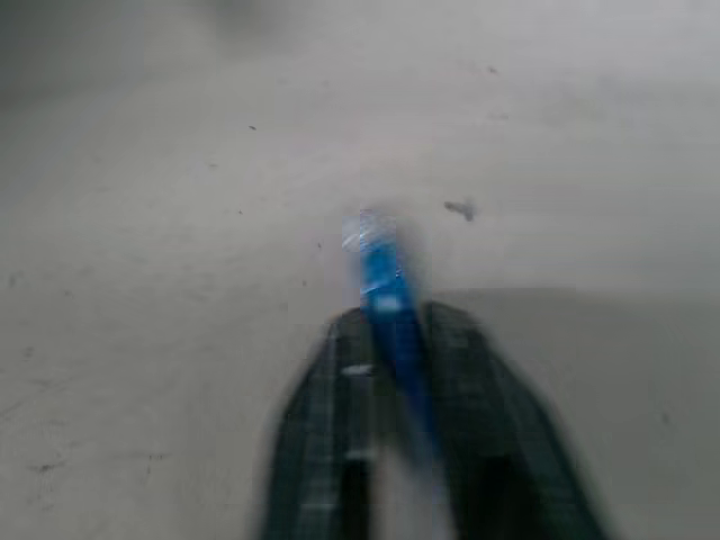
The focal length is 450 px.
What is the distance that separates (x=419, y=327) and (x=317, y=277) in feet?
0.097

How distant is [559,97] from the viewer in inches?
5.23

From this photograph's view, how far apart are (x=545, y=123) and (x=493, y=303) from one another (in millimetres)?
60

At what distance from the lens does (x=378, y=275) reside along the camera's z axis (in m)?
0.109

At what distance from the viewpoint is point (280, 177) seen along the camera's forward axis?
0.123 meters

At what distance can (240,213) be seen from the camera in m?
0.119

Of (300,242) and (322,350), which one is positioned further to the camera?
(300,242)

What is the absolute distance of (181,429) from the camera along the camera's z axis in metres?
0.094

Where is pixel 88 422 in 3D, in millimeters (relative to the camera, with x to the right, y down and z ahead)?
(-58, 33, 96)

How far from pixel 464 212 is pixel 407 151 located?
24mm

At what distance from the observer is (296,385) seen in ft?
0.252

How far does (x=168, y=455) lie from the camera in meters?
0.091

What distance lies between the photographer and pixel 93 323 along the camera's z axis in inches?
4.19

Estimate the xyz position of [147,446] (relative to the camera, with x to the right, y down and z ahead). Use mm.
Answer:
(-43, 37, 93)

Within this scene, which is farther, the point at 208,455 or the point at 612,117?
the point at 612,117

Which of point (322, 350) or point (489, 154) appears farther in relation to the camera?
point (489, 154)

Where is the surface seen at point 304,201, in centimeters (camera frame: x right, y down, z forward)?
(-1.3, -1.8, 12.0)

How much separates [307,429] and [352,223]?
62 mm

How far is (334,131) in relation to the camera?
129mm

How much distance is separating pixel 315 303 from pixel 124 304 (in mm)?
47

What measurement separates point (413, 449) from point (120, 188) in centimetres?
10.3
